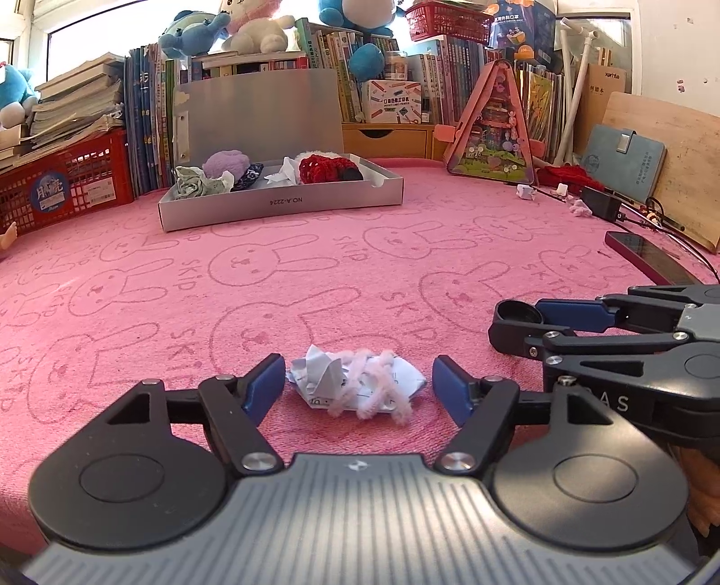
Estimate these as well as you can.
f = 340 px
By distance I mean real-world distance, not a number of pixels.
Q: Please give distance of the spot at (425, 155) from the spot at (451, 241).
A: Around 0.450 m.
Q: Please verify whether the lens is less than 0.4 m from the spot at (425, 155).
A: No.
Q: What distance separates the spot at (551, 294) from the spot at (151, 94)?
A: Around 0.665 m.
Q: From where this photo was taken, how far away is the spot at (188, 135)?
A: Around 0.505 m.
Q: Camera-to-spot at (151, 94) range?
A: Around 0.449 m.
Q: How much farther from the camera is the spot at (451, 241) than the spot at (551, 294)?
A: Around 0.084 m.
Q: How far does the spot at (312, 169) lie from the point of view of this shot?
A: Around 0.450 m.
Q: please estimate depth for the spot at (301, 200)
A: Around 0.375 m.
